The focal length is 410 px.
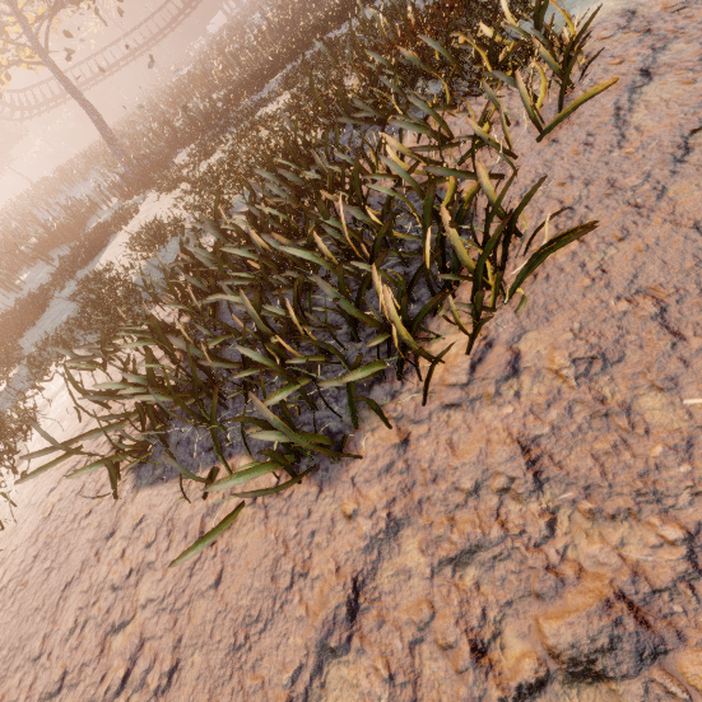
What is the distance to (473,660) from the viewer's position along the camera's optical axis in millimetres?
1875

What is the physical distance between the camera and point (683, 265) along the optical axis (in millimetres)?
2345

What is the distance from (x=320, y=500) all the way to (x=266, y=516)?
0.47 metres

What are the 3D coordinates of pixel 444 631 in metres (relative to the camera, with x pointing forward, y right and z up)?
(2.00, 0.44, -1.31)

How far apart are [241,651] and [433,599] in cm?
126

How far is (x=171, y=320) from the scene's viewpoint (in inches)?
254

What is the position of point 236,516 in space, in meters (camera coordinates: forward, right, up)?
(3.01, -0.82, -1.18)

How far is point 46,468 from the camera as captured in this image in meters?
4.97

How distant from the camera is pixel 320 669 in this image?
2.21 meters

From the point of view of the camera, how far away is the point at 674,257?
2403 mm

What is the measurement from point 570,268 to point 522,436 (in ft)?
4.16

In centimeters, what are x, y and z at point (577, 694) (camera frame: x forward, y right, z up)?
(163, 87, -131)

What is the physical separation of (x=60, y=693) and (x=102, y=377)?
14.4ft

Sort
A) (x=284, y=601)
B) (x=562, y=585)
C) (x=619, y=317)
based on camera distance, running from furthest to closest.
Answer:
(x=284, y=601) > (x=619, y=317) > (x=562, y=585)

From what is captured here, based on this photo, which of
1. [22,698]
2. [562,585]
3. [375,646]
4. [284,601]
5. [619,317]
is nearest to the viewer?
[562,585]

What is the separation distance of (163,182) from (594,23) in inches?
528

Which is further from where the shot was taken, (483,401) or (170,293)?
(170,293)

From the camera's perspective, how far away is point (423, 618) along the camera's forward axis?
6.81ft

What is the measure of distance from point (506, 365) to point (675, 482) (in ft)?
3.38

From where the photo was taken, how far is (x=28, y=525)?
16.0 feet

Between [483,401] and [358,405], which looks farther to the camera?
[358,405]

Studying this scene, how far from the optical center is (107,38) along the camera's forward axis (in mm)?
71946

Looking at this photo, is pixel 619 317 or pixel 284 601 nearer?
pixel 619 317
